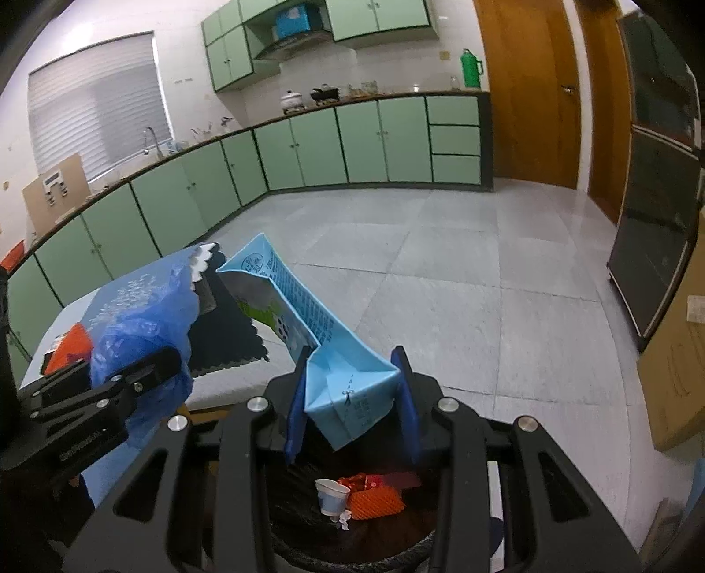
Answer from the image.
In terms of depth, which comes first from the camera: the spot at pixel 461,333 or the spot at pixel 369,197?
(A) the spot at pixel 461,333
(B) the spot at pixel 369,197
(A)
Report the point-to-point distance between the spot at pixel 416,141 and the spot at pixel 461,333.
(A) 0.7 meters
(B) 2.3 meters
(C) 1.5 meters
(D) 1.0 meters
(C)
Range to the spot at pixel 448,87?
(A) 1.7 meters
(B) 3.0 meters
(A)
